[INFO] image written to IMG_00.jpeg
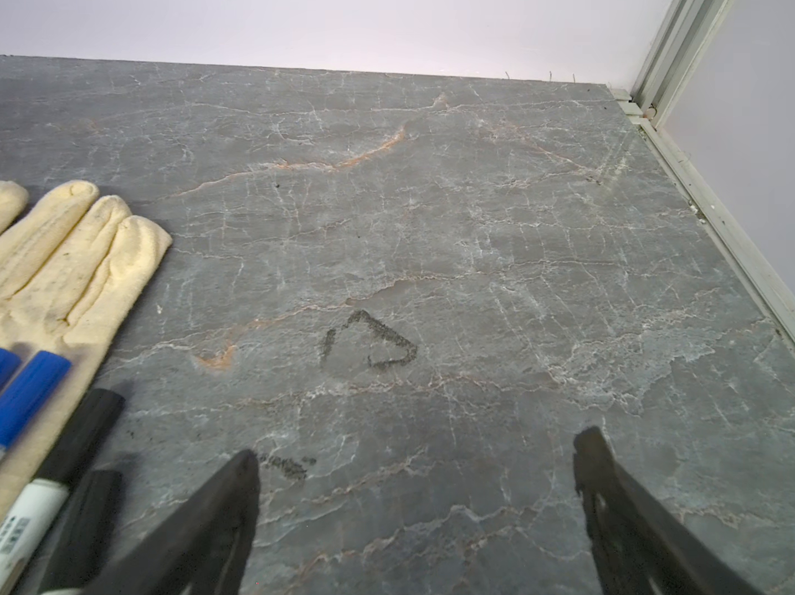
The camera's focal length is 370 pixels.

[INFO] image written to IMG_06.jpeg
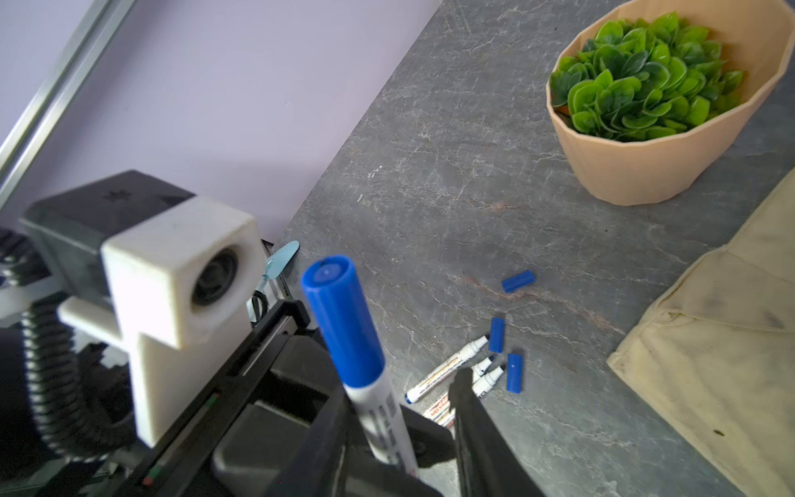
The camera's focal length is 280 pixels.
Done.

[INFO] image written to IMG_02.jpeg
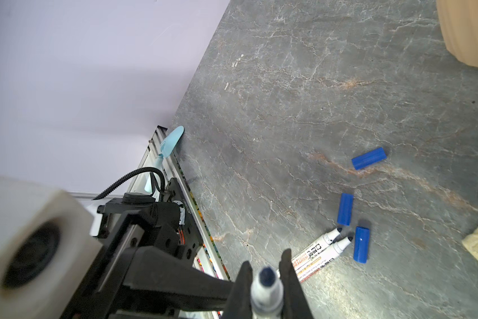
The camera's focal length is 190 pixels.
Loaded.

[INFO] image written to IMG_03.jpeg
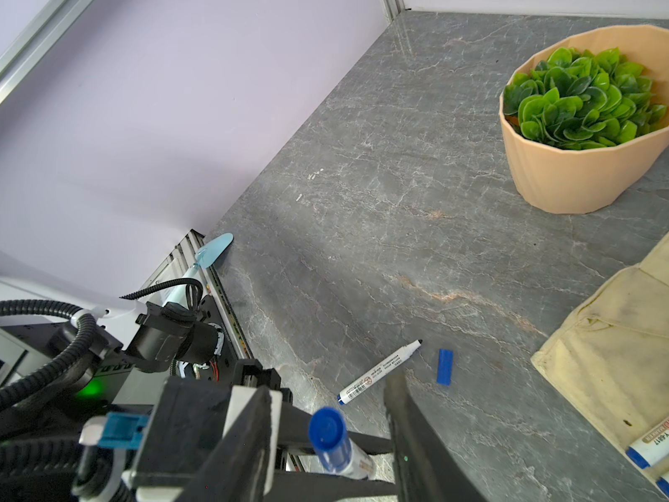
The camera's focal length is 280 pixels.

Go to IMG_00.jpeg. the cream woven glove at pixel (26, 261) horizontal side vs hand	left
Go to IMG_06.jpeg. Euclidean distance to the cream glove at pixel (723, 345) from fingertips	27.8 cm
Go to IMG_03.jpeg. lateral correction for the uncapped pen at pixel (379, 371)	right
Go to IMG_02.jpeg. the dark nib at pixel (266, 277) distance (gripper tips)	3.8 cm
